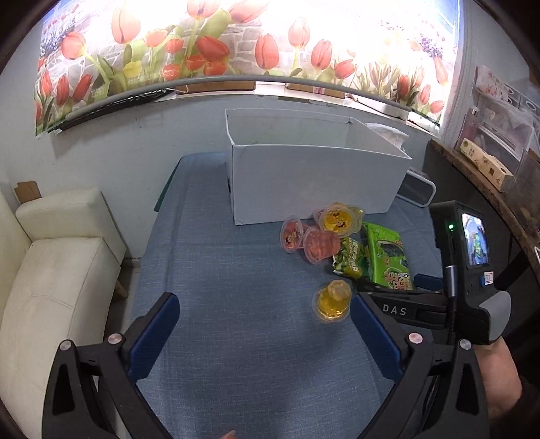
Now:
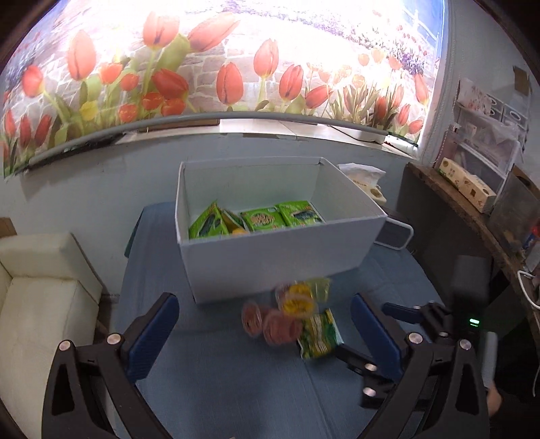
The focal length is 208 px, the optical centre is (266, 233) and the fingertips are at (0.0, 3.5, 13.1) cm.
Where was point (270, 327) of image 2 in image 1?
[309, 242]
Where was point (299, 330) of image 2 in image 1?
[337, 247]
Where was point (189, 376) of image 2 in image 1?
[222, 289]
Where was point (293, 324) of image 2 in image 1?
[331, 239]
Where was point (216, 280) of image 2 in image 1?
[260, 194]
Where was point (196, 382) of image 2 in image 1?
[229, 295]
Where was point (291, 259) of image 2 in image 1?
[328, 182]
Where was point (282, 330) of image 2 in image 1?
[321, 245]
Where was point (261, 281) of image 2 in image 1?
[300, 204]
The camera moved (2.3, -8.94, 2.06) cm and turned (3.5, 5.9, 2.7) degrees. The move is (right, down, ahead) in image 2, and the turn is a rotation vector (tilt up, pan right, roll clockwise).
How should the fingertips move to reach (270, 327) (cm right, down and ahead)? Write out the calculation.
Match in image 1: (309, 242)
Lens distortion: too large to triangulate
Estimated depth ≈ 22.7 cm
Right of the camera ≈ 0.5 cm
Down from the camera ≈ 11.0 cm
From the fingertips = (right, down, depth) - fingertips = (0.5, 11.0, 22.7) - (0.0, 3.5, 13.1) = (0.5, 7.5, 9.6) cm
Would closing now pinch that exact spot? no
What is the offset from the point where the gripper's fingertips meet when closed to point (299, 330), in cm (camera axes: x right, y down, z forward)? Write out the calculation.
Match in image 1: (337, 247)
Lens distortion: too large to triangulate
Estimated depth ≈ 23.1 cm
Right of the camera ≈ 4.0 cm
Down from the camera ≈ 11.7 cm
From the fingertips = (right, down, depth) - fingertips = (4.0, 11.7, 23.1) - (0.0, 3.5, 13.1) = (4.0, 8.2, 10.0) cm
Would closing now pinch that exact spot? no
